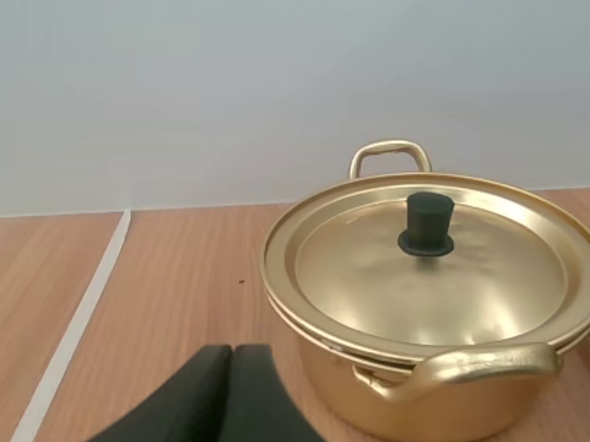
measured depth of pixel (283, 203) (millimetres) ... 506
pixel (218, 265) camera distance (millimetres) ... 425
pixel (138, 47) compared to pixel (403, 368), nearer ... pixel (403, 368)
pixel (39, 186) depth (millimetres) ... 500
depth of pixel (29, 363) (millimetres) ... 342
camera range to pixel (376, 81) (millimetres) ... 455
